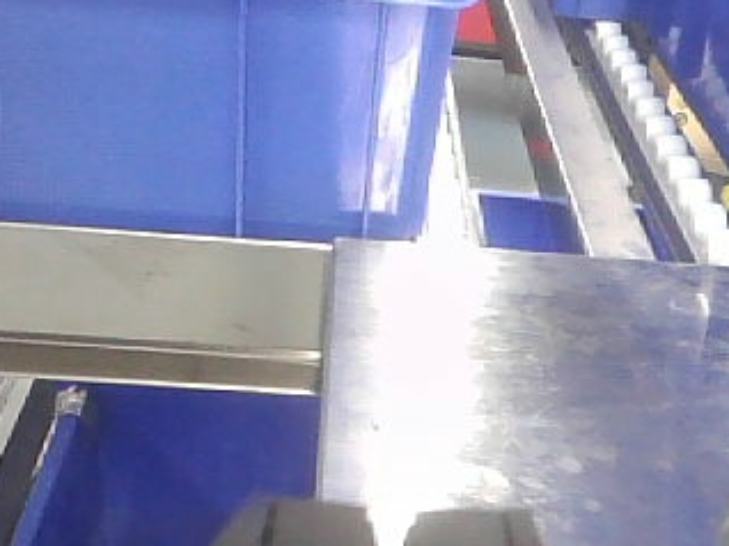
Quick one: depth of pixel (477, 409)?
[A] 27 centimetres
[B] 64 centimetres
[C] 41 centimetres
[D] 98 centimetres
[C] 41 centimetres
What is the distance between pixel (35, 409) and pixel (301, 102), measured point to point?
[A] 118 centimetres
[B] 73 centimetres
[B] 73 centimetres
Which sits closer to the camera, pixel (35, 409) or pixel (555, 161), in this frame?
[A] pixel (35, 409)
[B] pixel (555, 161)
[B] pixel (555, 161)
Which of the two, pixel (514, 478) or pixel (574, 106), is further from the camera?
[A] pixel (514, 478)
[B] pixel (574, 106)
[B] pixel (574, 106)
what depth is pixel (301, 102) at
[A] 56 centimetres
[B] 118 centimetres
[A] 56 centimetres
